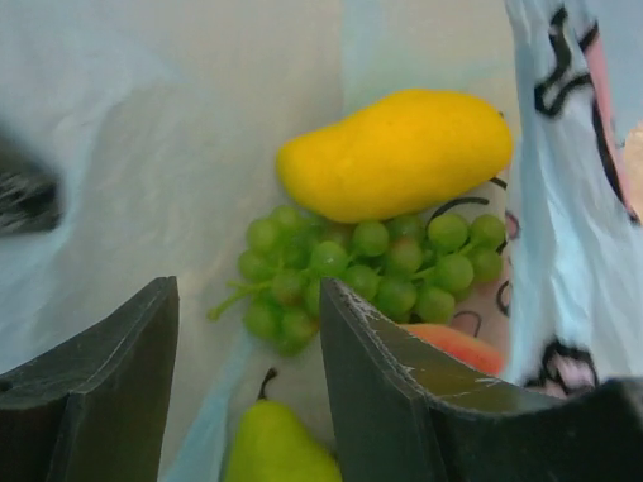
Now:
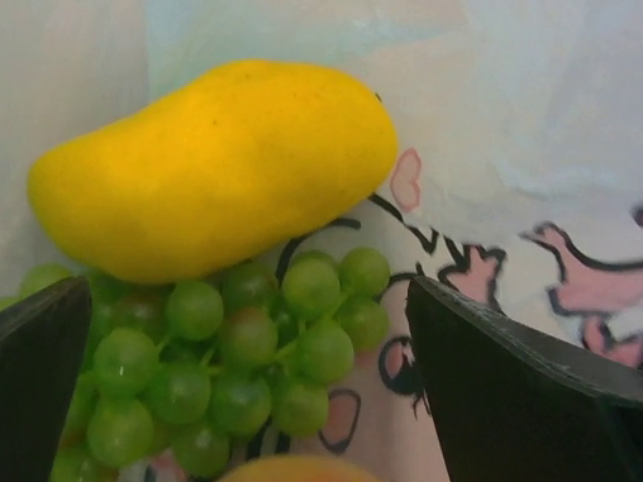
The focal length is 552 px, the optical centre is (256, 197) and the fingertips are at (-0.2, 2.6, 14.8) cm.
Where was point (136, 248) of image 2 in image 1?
[339, 201]
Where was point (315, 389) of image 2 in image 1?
[446, 293]
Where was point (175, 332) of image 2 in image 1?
[358, 250]
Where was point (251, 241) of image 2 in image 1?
[411, 201]
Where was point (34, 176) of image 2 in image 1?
[280, 156]
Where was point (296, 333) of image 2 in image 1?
[436, 260]
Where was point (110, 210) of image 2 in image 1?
[325, 178]
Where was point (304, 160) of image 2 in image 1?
[447, 156]
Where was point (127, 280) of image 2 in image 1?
[332, 219]
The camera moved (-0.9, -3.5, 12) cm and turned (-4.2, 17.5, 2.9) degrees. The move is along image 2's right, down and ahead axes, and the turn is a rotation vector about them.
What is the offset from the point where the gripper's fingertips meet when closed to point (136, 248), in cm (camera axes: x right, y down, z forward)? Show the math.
Same point in image 1: (339, 201)
Lens distortion: small
Corrected for the turn = (339, 201) rotated by (4.2, -17.5, -2.9) degrees = (168, 160)
Disparity in y = 160 - 248 = -88 px
Pixels from centre = 160 - 197 = -37 px
Depth = (focal length * move down - pixels from centre * move ahead) / disparity = (552 * (-3.5) - (-37) * 12) / (-88) = (-1932 - (-444)) / (-88) = -1488 / (-88) = 16.9 cm
Right of the camera = (x - centre x) * depth / focal length = (136 - 256) * 16.9 / 552 = -3.7 cm
Down from the camera = (y - centre y) * depth / focal length = (248 - 197) * 16.9 / 552 = 1.6 cm
Offset = (right, down, depth) - fingertips = (-3.7, 1.6, 16.9) - (-0.2, 2.6, 14.8) = (-3.5, -1.0, 2.1) cm
Between the fingers? no
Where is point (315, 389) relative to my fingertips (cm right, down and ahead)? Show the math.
Same point in image 1: (446, 293)
Lens distortion: small
Corrected for the turn = (446, 293) rotated by (4.2, -17.5, -2.9) degrees = (273, 242)
Disparity in y = 242 - 389 = -147 px
Pixels from centre = 242 - 197 = 45 px
Depth = (focal length * move down - pixels from centre * move ahead) / disparity = (552 * (-3.5) - 45 * 12) / (-147) = (-1932 - 540) / (-147) = -2472 / (-147) = 16.8 cm
Right of the camera = (x - centre x) * depth / focal length = (315 - 256) * 16.8 / 552 = 1.8 cm
Down from the camera = (y - centre y) * depth / focal length = (389 - 197) * 16.8 / 552 = 5.8 cm
Offset = (right, down, depth) - fingertips = (1.8, 5.8, 16.8) - (-0.2, 2.6, 14.8) = (2.0, 3.2, 2.0) cm
Between the fingers? no
